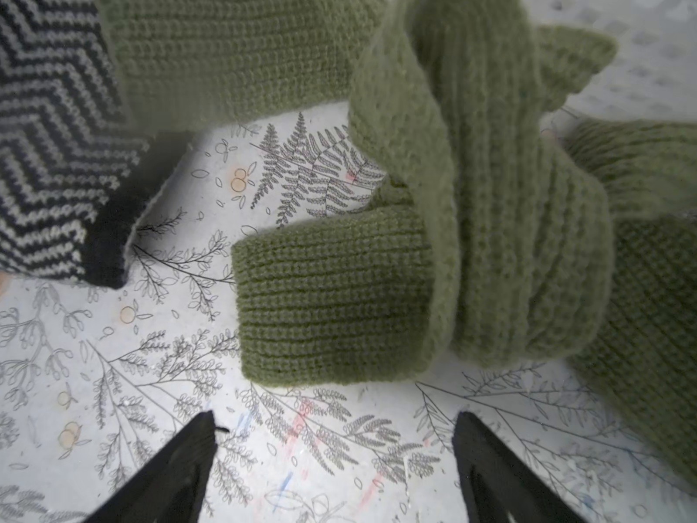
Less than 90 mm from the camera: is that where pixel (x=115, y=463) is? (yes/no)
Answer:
No.
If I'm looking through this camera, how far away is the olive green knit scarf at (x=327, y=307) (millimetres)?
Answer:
144 mm.
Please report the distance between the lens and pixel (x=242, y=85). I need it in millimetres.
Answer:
161 mm.
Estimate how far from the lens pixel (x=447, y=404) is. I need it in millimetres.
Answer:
157 mm.
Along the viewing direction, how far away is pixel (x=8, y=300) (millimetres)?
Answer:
162 mm.
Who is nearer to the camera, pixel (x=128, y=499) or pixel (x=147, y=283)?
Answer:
Pixel (x=128, y=499).
